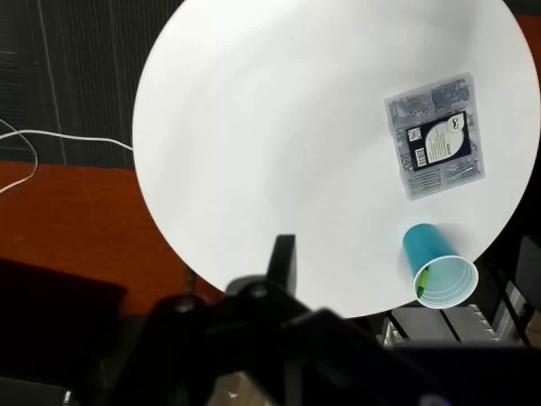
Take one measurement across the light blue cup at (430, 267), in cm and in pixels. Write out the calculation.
Actual size ≈ 12.6 cm
Endpoints: (403, 241), (464, 300)
Size in pixels = √((464 − 403)² + (300 − 241)²) = 85 px
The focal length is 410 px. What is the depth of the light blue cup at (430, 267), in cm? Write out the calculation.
Distance from the camera = focal length × actual size / size in pixels = 410 × 12.6 / 85 = 60.8 cm
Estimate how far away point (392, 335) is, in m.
1.584
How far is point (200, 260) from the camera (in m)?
0.677
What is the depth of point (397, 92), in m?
0.567
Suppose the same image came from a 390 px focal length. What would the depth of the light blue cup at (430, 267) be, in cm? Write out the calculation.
Distance from the camera = focal length × actual size / size in pixels = 390 × 12.6 / 85 = 57.8 cm
